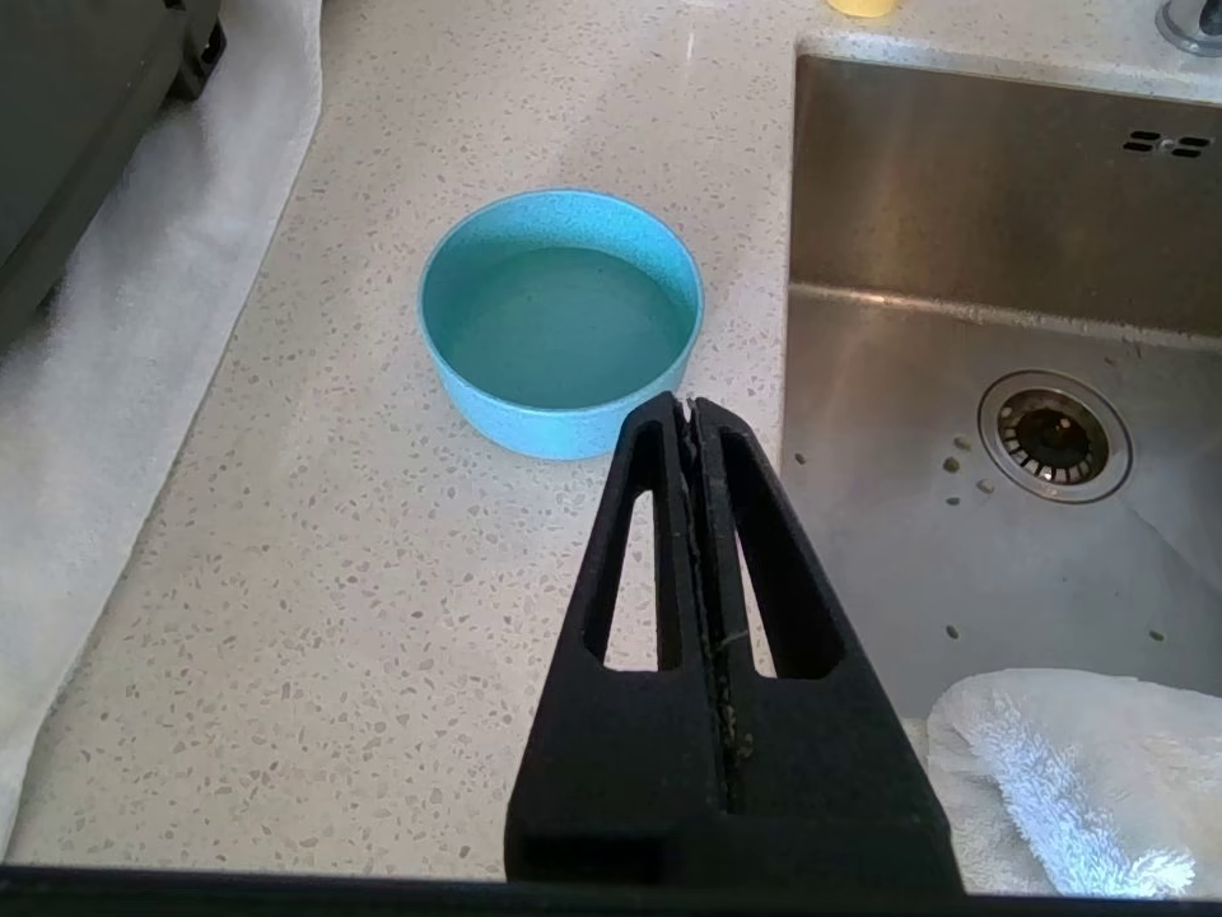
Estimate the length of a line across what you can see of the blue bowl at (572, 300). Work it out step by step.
True size ≈ 12.0 cm
Edges: (457, 409), (659, 219)
Apparent size = √((659 − 457)² + (409 − 219)²) = 277 px
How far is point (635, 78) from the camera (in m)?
0.47
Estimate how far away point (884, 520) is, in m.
0.51
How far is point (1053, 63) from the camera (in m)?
0.46
